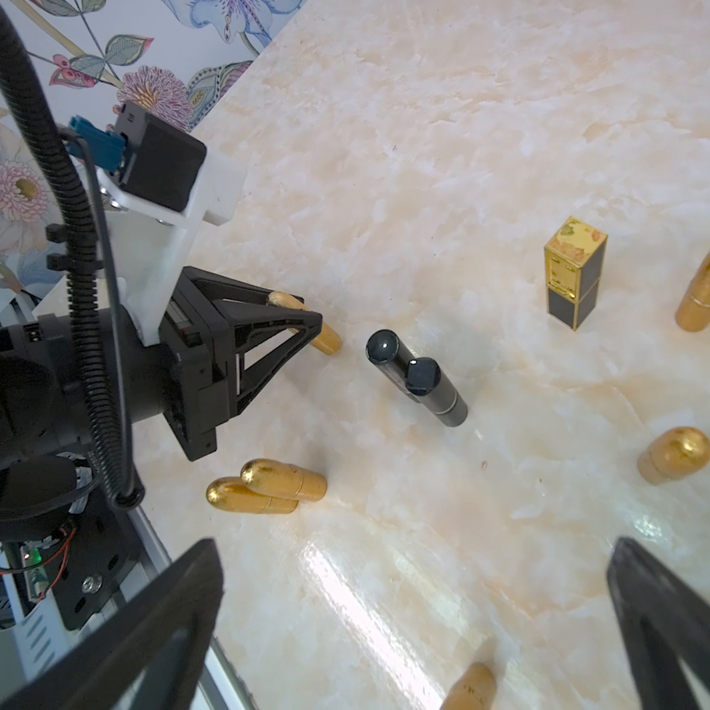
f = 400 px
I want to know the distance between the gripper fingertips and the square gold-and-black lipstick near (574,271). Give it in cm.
I estimate 16.3 centimetres.
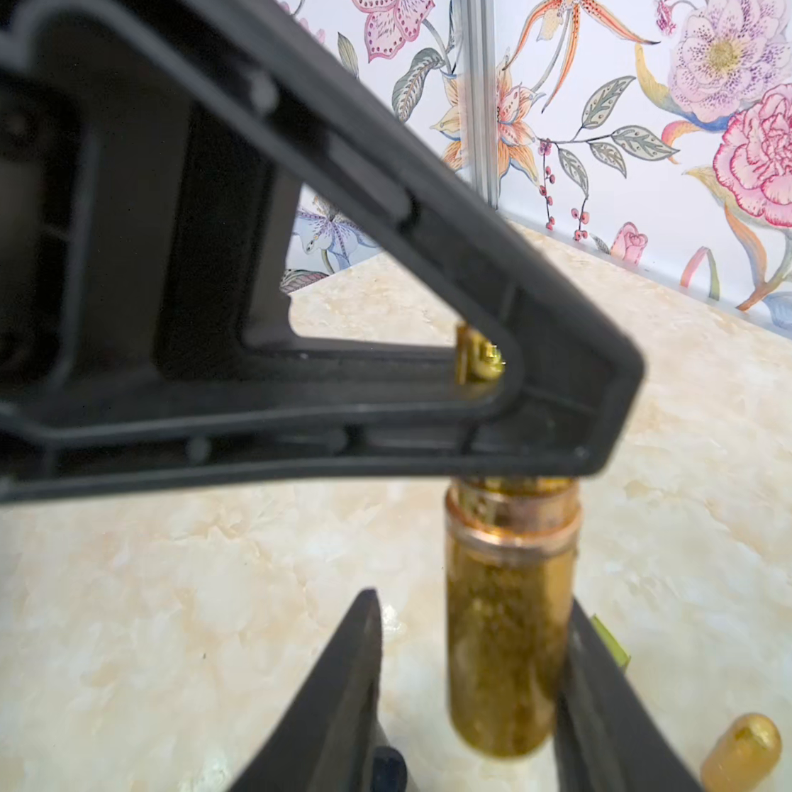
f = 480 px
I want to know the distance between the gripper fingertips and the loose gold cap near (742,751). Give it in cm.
I estimate 19.7 centimetres.
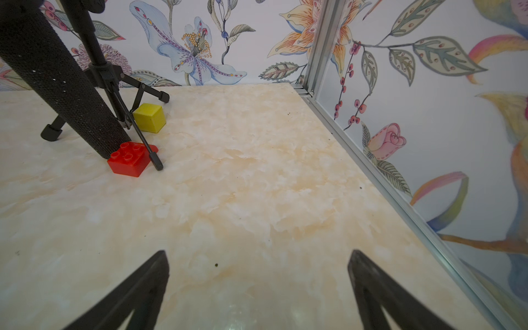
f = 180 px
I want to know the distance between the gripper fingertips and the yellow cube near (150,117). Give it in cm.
I estimate 25.3 centimetres.
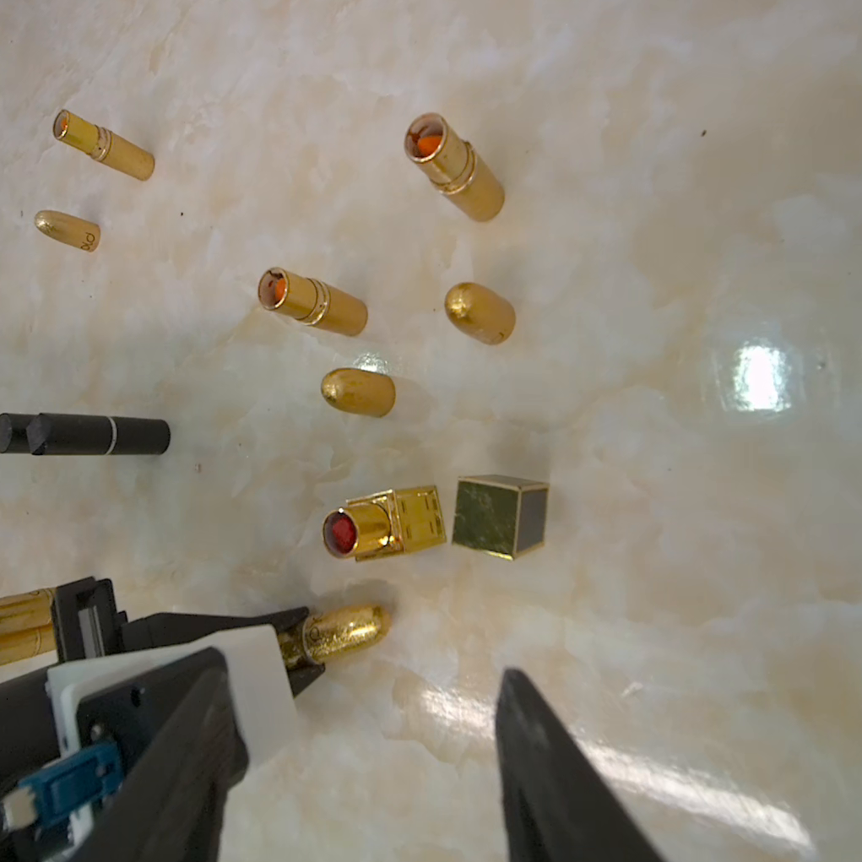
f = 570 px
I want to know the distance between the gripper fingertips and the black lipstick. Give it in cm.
I estimate 24.9 centimetres.
